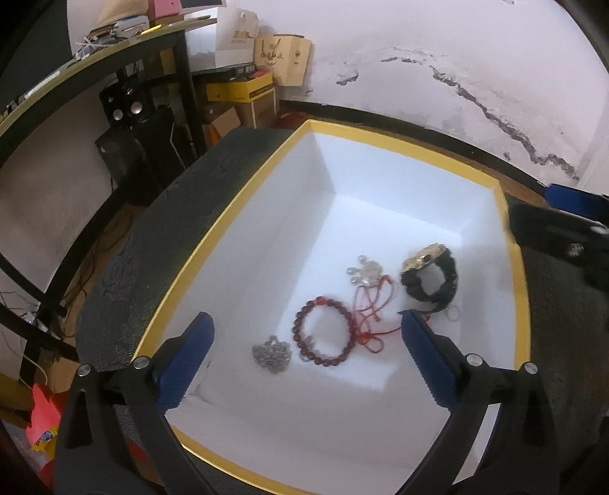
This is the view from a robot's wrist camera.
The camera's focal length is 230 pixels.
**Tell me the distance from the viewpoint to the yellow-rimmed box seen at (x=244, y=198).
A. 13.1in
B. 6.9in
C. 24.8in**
B

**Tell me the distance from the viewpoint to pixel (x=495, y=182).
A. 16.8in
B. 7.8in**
B

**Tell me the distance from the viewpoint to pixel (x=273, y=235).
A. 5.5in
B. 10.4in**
B

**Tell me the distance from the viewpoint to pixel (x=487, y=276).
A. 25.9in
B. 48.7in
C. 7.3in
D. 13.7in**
C

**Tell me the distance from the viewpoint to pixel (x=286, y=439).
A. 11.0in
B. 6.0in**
B

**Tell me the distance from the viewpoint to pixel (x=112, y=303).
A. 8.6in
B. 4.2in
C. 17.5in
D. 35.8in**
A

